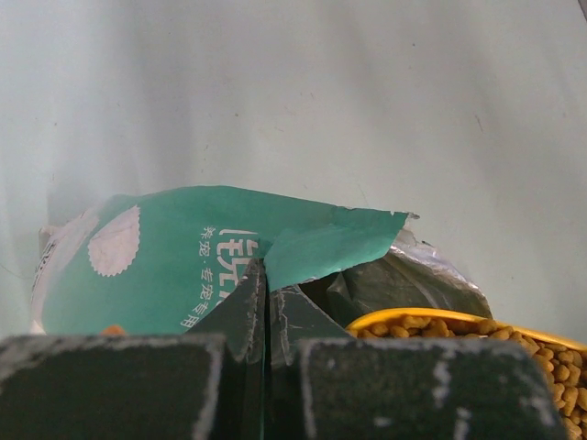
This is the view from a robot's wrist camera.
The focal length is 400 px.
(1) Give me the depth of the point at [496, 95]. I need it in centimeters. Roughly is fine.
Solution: 58 centimeters
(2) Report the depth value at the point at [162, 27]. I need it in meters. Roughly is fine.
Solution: 0.51 meters
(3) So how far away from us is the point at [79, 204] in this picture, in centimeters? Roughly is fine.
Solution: 44 centimeters
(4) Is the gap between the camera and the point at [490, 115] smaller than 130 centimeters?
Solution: Yes
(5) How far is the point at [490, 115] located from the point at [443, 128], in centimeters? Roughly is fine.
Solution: 8 centimeters
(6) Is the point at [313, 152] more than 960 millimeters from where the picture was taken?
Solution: No
